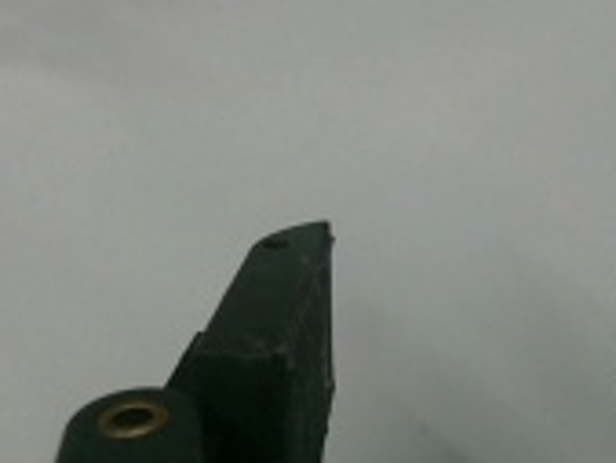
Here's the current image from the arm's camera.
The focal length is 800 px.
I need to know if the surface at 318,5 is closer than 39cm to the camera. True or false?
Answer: true
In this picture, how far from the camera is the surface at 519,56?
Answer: around 18.3cm
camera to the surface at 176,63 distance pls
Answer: around 18.7cm
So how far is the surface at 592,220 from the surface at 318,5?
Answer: around 8.7cm
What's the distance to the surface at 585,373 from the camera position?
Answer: around 13.7cm
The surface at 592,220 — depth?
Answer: around 15.6cm
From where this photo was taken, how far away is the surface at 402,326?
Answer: around 14.5cm
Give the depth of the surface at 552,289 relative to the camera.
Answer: around 14.7cm
